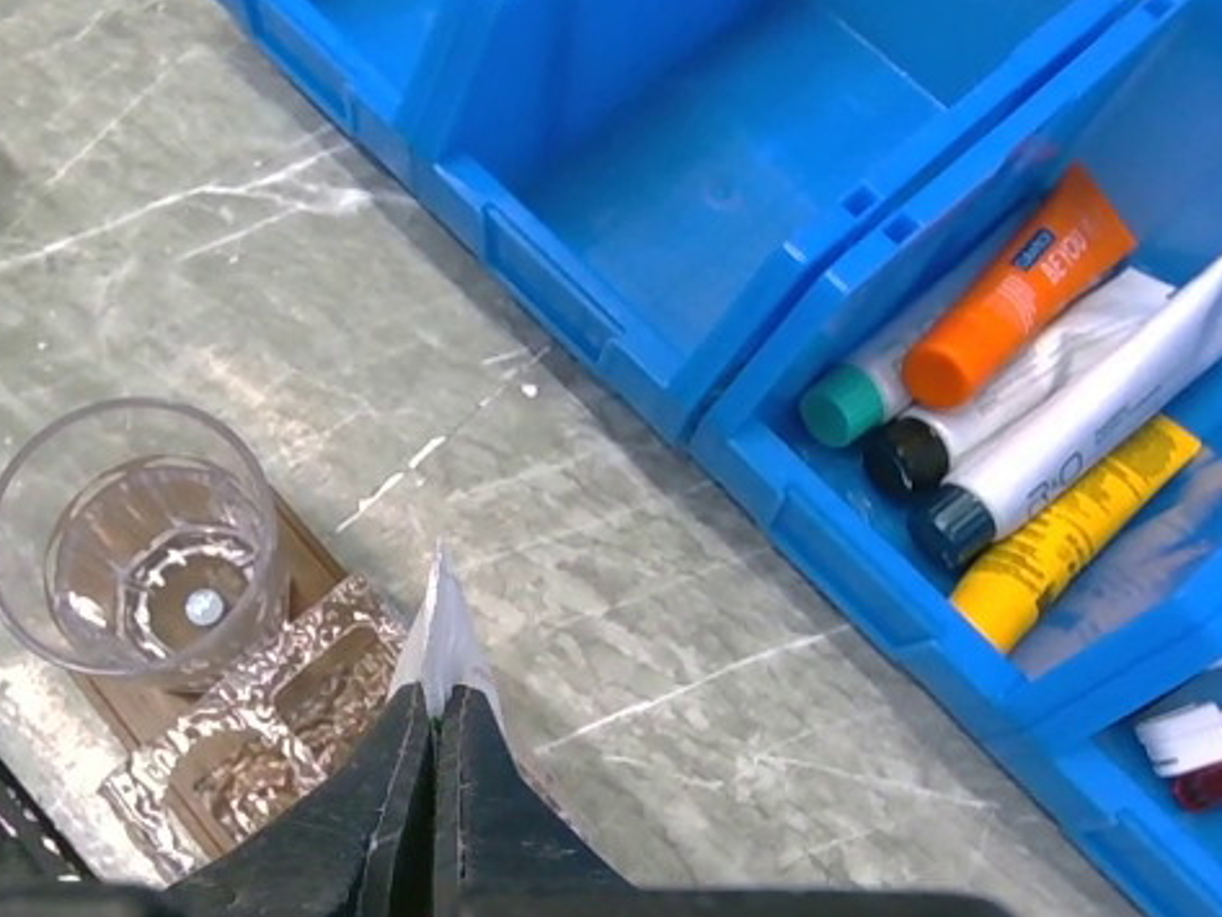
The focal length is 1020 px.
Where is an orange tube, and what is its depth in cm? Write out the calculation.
Location: (1073, 241)
Edge pixels: (986, 271), (1043, 327)
Size in the image = √((1043 - 986)² + (327 - 271)²) = 80 px
Physical size ≈ 3.1 cm
Distance = focal length · physical size / size in the image = 1020 · 3.1 / 80 = 39.5 cm
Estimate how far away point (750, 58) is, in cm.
47.1
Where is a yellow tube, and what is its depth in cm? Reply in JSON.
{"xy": [1029, 566], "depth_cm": 37.8}
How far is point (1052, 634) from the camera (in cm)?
37.4
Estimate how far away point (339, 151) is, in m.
0.459
